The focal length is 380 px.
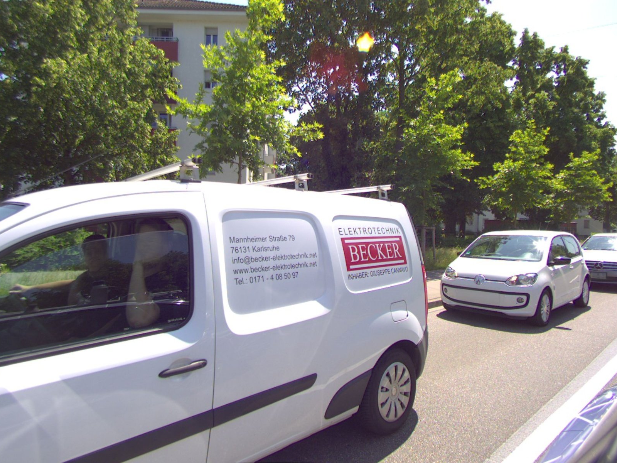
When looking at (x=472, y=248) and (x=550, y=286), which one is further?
(x=472, y=248)

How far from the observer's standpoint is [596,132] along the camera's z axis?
3443 centimetres

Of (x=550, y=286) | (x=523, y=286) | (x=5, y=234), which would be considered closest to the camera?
(x=5, y=234)

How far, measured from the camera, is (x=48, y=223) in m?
1.51

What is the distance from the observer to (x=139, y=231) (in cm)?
176

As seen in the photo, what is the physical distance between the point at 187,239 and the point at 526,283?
5995mm

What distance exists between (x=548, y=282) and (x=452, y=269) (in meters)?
1.48

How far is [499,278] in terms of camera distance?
638 centimetres

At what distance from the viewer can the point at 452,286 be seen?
687cm

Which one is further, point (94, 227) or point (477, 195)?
point (477, 195)

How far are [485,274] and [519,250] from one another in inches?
111

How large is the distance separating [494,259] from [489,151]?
20522 millimetres

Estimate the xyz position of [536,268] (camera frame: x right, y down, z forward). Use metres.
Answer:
(3.56, 0.56, 6.30)

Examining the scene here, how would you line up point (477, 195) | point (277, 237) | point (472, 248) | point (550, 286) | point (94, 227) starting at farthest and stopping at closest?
1. point (477, 195)
2. point (472, 248)
3. point (550, 286)
4. point (277, 237)
5. point (94, 227)

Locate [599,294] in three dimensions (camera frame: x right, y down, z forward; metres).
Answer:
(6.59, 1.38, 9.27)

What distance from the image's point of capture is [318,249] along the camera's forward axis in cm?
250

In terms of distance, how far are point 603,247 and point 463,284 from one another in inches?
276

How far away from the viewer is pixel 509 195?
18.9 metres

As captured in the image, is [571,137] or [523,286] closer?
[523,286]

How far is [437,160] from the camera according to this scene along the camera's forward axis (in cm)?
1299

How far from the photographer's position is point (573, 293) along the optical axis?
7.14 metres

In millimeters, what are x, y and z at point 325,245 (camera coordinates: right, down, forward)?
(105, 88, 2543)

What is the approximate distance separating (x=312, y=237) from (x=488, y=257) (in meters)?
5.49
